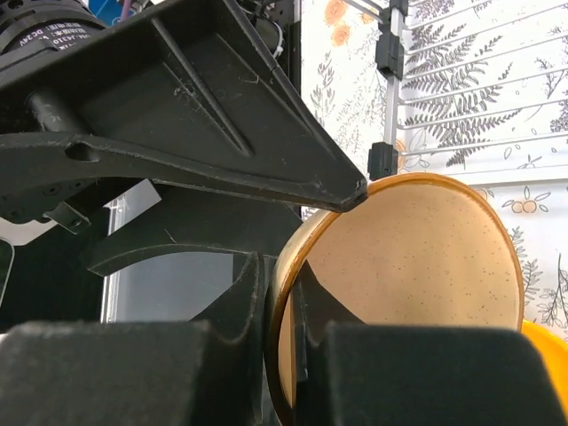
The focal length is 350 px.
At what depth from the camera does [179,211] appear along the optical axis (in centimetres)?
18.3

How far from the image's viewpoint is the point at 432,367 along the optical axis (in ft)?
0.103

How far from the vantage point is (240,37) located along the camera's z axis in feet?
0.359

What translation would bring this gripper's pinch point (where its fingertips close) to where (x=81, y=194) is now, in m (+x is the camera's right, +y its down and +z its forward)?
(-0.097, -0.030, 0.018)

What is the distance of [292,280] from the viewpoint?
106 millimetres

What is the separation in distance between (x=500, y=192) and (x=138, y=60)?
288 mm

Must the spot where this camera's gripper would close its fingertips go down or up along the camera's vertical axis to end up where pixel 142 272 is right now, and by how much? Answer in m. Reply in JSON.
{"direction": "down", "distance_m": 0.076}

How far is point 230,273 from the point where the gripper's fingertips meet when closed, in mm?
363

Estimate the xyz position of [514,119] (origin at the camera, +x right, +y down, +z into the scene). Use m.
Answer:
(0.191, -0.081, 0.286)

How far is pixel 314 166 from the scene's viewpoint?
10.5 cm

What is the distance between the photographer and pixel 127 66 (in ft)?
0.346

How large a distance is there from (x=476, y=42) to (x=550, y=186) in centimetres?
14.8

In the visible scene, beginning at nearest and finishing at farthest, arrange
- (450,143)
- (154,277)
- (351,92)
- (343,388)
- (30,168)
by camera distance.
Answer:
(343,388)
(30,168)
(450,143)
(351,92)
(154,277)

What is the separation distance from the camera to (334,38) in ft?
1.402

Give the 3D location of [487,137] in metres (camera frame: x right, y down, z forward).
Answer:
(0.175, -0.069, 0.297)

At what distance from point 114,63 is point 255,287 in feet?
0.256

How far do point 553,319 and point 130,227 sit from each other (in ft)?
0.967

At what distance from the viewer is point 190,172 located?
9.9 cm

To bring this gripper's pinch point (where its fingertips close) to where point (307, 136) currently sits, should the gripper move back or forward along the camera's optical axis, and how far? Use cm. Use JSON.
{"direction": "back", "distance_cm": 4.1}

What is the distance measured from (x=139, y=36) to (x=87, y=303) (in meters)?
0.630

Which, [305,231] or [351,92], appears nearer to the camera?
[305,231]

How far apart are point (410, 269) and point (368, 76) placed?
0.298 meters

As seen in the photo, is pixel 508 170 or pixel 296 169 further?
pixel 508 170

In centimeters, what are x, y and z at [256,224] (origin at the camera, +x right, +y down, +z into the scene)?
(-1.5, 0.4, 18.2)

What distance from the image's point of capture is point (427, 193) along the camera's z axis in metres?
0.136

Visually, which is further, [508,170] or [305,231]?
[508,170]

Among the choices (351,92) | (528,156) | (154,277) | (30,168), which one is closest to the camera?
(30,168)
